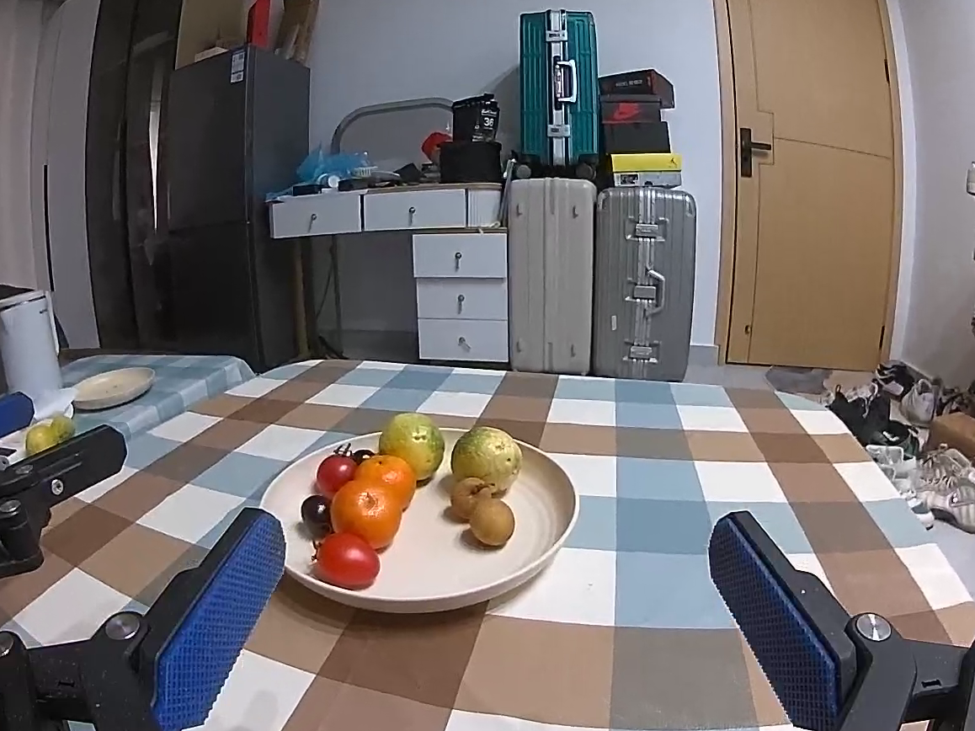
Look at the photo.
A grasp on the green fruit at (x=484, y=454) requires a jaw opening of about 4.6 cm.
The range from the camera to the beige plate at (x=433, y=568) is 27.8 cm.
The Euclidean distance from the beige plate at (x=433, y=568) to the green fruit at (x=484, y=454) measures 8.7 cm.
